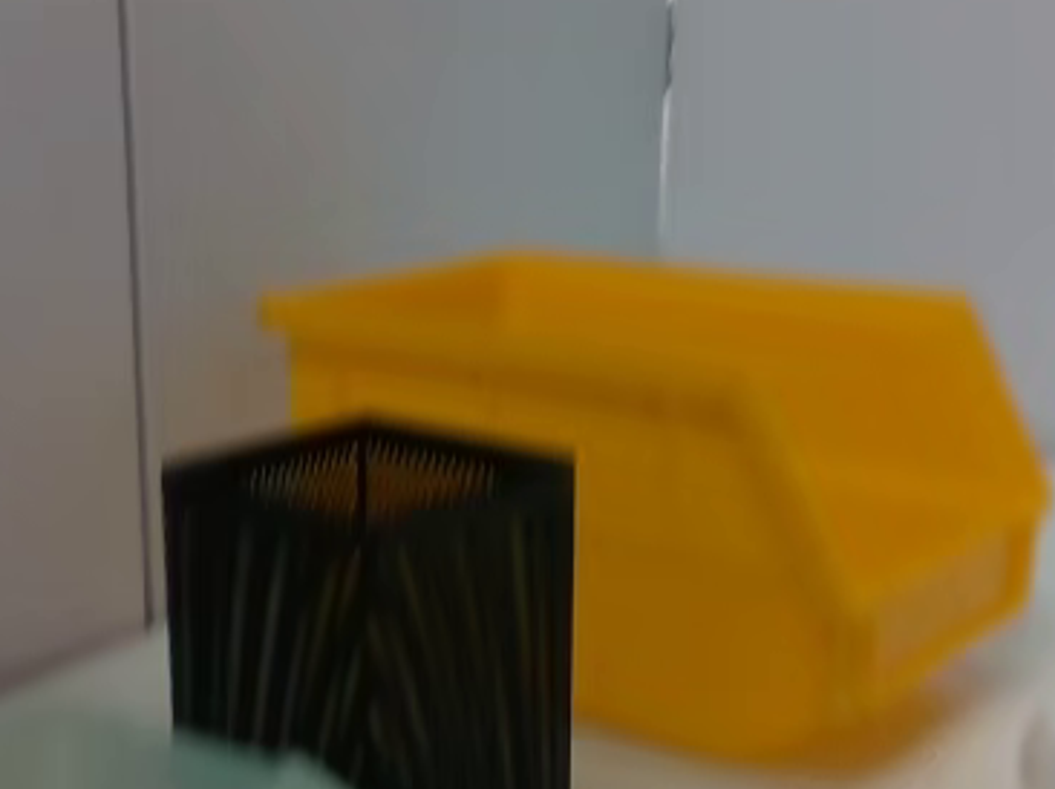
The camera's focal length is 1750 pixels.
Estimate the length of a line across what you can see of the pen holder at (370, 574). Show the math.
True size ≈ 9.8 cm
Opposite edges: (171, 692), (569, 692)
Size in pixels = 569 - 171 = 398 px
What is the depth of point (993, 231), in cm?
85.6
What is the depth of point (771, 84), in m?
0.89
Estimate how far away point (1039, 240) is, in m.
0.85
